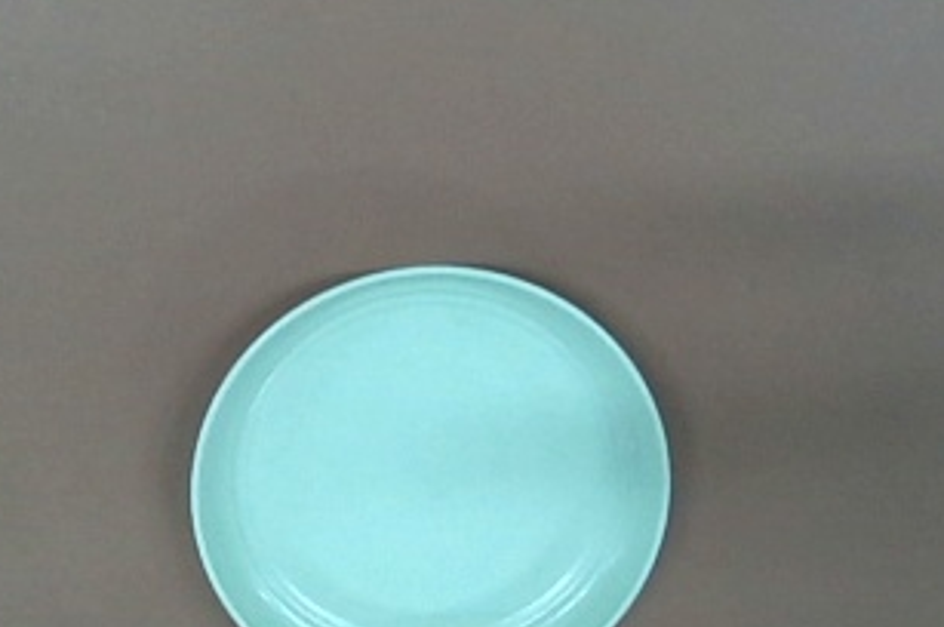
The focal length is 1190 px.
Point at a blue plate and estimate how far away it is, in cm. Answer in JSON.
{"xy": [435, 462], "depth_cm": 51.2}
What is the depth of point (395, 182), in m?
0.48
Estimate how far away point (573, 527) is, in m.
0.52
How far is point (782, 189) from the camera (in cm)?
48.8
